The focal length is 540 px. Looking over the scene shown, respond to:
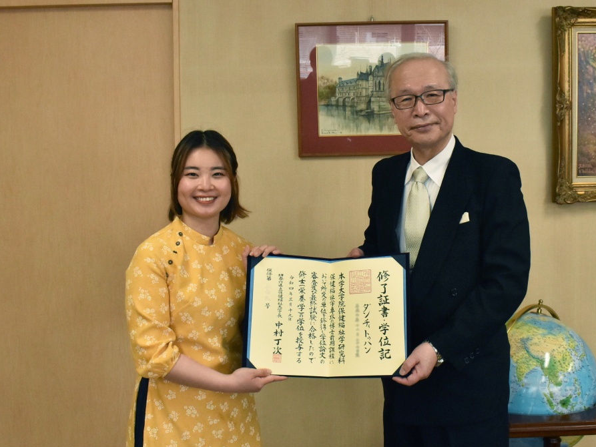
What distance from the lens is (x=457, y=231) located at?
5.26 feet

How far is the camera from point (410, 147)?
257cm

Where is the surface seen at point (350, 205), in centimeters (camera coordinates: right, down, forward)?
(25, -9, 263)

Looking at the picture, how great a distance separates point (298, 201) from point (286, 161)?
0.20 meters

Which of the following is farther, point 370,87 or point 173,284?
point 370,87

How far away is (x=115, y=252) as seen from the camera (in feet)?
8.98

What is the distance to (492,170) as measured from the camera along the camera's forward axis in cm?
161

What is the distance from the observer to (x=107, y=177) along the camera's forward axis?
2.71 meters

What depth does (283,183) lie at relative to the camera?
2.63 meters

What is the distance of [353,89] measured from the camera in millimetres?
2554

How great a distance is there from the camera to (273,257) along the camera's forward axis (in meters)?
1.70

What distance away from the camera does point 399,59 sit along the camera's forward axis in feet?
5.62

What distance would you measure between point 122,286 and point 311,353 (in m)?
1.45

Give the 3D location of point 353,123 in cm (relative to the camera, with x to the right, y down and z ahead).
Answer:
(26, -48, 257)

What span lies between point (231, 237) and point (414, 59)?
0.81 meters

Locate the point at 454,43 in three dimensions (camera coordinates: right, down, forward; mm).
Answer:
(743, -855, 2555)

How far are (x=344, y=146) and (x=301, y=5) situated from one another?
69 cm

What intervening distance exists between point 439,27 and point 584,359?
1.57 meters

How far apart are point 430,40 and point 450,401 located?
1669 mm

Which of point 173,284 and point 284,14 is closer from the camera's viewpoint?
point 173,284

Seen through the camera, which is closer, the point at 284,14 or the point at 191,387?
the point at 191,387
